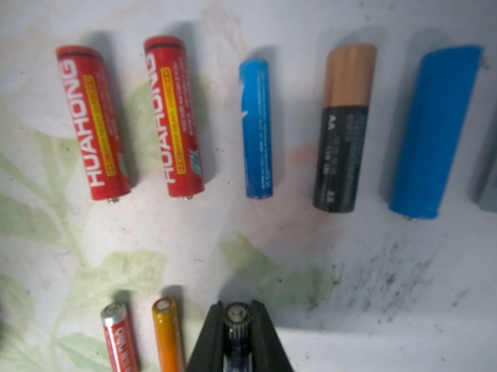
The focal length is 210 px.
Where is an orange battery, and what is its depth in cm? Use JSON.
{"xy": [166, 322], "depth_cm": 9.1}
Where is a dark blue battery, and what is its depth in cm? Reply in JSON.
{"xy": [255, 67], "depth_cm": 6.6}
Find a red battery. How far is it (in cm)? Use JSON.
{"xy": [79, 59], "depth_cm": 6.7}
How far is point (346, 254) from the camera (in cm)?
8.7
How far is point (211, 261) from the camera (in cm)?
9.2
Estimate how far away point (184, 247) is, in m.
0.091
